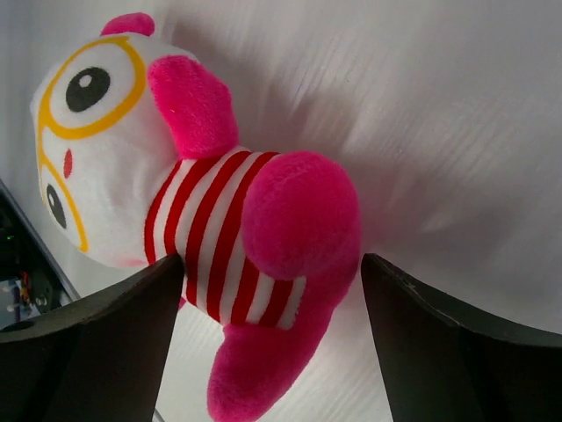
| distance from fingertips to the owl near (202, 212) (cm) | 3.8 |
